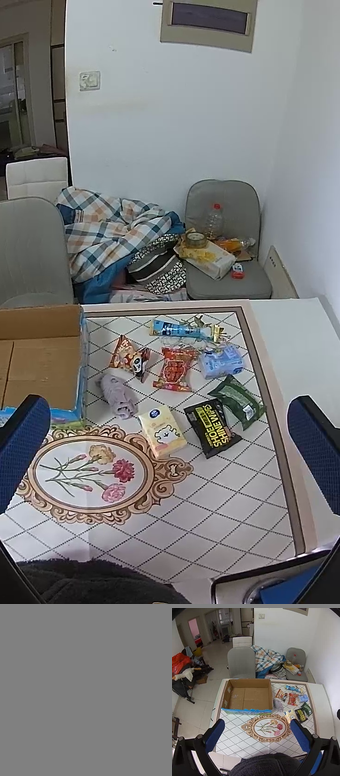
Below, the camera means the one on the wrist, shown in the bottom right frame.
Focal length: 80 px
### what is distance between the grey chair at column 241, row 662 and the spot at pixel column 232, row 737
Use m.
0.91 meters

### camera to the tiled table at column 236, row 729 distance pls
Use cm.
51 centimeters

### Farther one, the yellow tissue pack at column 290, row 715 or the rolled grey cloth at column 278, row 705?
the rolled grey cloth

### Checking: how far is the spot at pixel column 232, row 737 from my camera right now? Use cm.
48 centimeters

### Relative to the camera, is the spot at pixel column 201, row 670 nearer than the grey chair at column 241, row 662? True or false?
false

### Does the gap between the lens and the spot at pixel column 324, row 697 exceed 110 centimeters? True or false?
false

